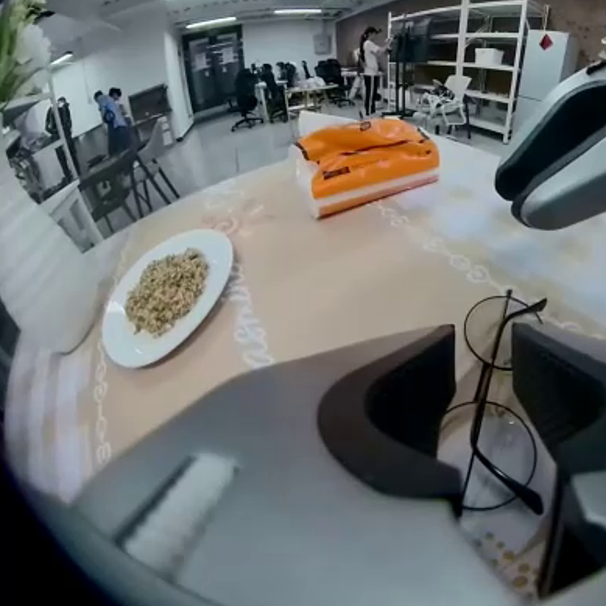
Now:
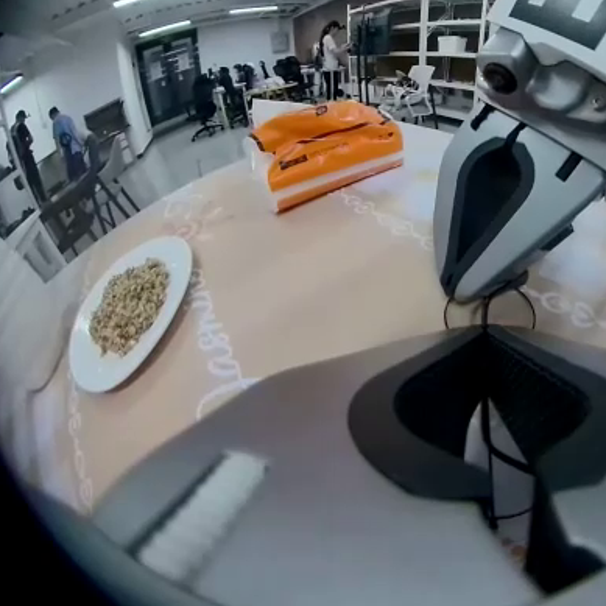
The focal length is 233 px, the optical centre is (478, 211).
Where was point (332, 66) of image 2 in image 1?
[373, 70]
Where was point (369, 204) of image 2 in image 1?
[404, 218]
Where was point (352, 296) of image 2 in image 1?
[385, 307]
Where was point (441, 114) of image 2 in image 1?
[474, 124]
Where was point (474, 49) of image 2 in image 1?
[510, 59]
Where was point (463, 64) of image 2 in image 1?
[499, 76]
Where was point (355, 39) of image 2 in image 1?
[395, 47]
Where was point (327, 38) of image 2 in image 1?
[368, 42]
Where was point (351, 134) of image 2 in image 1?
[391, 150]
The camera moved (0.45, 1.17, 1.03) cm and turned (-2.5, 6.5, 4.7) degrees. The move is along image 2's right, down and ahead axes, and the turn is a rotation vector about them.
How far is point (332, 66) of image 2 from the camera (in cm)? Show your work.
In image 1: (373, 70)
Lens distortion: too large to triangulate
Depth by eye ≈ 311.0 cm
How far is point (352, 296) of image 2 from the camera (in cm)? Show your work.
In image 1: (385, 307)
Lens distortion: too large to triangulate
Depth by eye ≈ 13.5 cm
